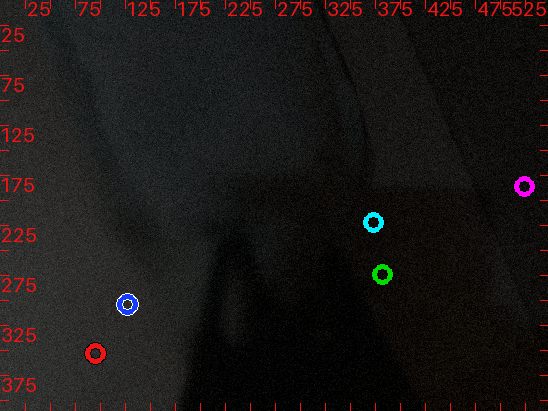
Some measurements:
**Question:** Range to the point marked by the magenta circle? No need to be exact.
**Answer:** That's 17 cm.

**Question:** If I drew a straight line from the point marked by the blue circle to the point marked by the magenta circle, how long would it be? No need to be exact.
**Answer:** About 16 cm.

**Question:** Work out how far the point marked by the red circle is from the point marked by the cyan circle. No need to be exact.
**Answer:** ~13 cm

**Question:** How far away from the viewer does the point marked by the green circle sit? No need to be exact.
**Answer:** 20 cm or so.

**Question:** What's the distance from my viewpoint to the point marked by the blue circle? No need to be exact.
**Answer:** 19 cm from the camera.

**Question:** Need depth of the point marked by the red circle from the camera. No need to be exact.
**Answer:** Estimated at 18 cm.

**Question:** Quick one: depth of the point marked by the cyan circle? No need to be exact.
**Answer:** Looks like 21 cm.

